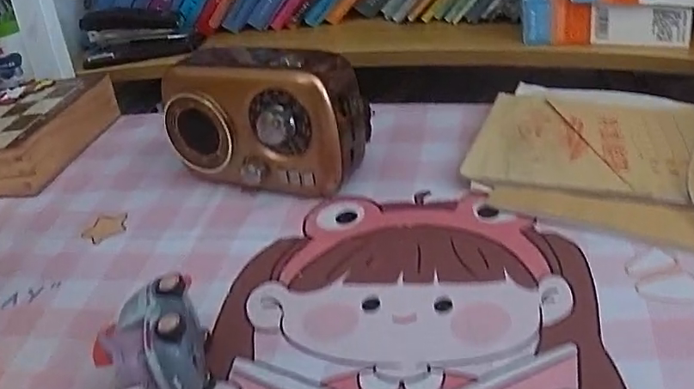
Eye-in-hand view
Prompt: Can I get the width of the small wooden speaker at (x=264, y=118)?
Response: 9.0 cm

